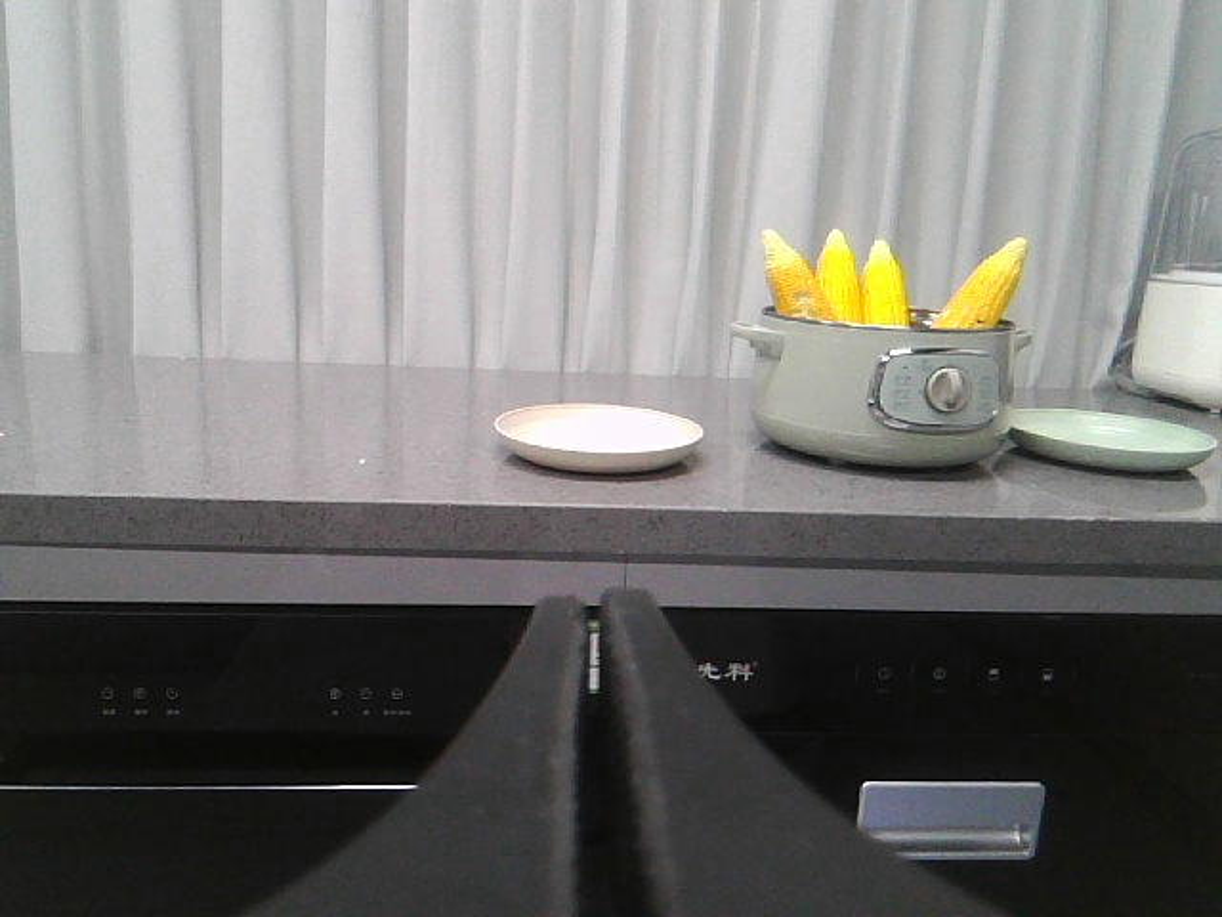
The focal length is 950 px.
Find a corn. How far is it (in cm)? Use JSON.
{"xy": [978, 304], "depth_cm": 93.3}
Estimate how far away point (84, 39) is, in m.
1.231
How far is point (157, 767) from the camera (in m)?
0.743
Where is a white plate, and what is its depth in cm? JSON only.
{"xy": [617, 449], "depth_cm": 82.5}
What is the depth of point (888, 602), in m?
0.748
